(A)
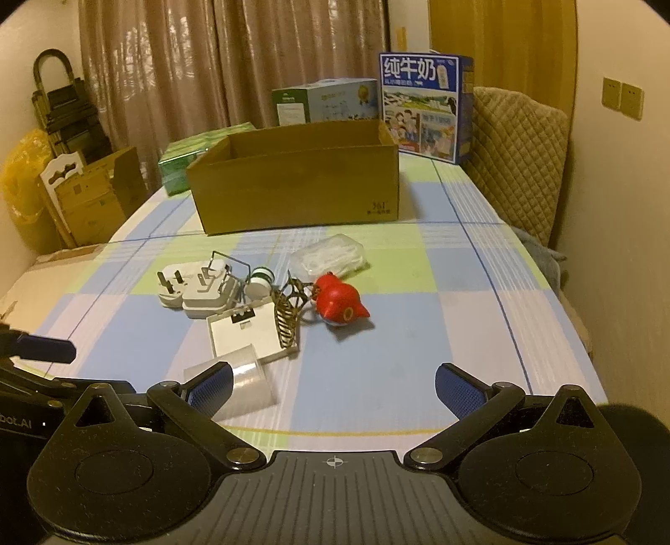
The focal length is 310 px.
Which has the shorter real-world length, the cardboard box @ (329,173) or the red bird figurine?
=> The red bird figurine.
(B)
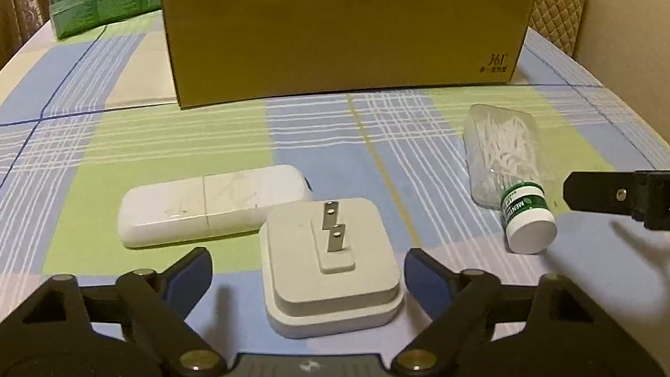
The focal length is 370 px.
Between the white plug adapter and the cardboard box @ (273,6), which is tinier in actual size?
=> The white plug adapter.
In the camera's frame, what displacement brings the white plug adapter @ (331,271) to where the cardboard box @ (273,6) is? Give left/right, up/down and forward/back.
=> Left: 1.4 inches, up: 6.3 inches, forward: 3.9 inches.
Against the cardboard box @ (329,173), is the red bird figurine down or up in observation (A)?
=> Down.
